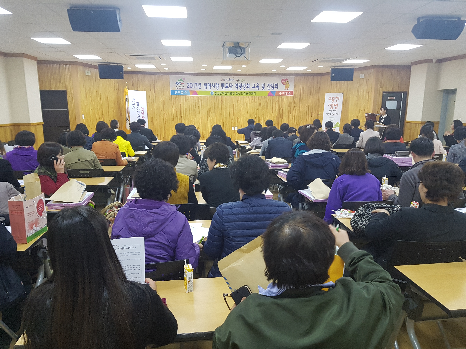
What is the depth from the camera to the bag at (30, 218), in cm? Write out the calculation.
Edge pixels: (21, 194), (21, 243)
Actual size across the line of sight ≈ 33.2 cm
Apparent size = 243 - 194 = 49 px
Focal length ≈ 350 px
Depth = focal length * actual size / apparent size = 350 * 33.2 / 49 = 237.1 cm
